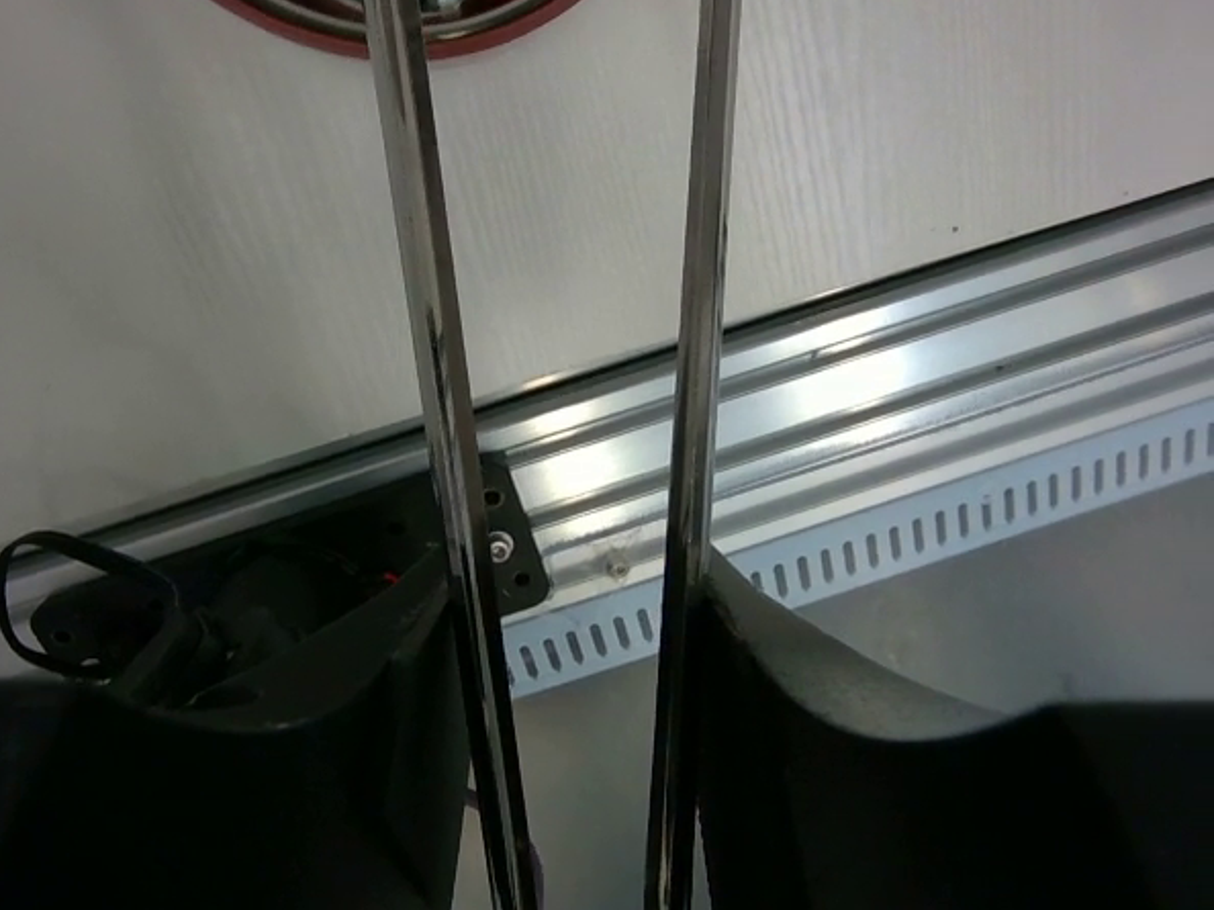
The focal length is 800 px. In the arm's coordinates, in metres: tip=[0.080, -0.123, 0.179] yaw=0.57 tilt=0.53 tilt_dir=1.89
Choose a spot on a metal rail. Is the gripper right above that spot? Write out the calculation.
Metal rail: pixel (888, 410)
Spot straight below the gripper: (516, 339)
Offset right in the image ≈ 0.155 m
Offset up in the image ≈ -0.035 m
Image right, in the arm's axes = (cos(yaw), sin(yaw)) = (cos(0.57), sin(0.57)) = (0.842, 0.540)
Image up, in the arm's axes = (-sin(yaw), cos(yaw)) = (-0.540, 0.842)
Move = offset right × image right + offset up × image up = 0.155 × (0.842, 0.540) + (-0.035) × (-0.540, 0.842) = (0.149, 0.054) m
Goal = tip + move = (0.080, -0.123) + (0.149, 0.054) = (0.229, -0.069) m
Length of the move = √(0.149² + 0.054²) = 0.158 m
Lined up (within 0.02 m)? 0.158 ≥ 0.02, so no
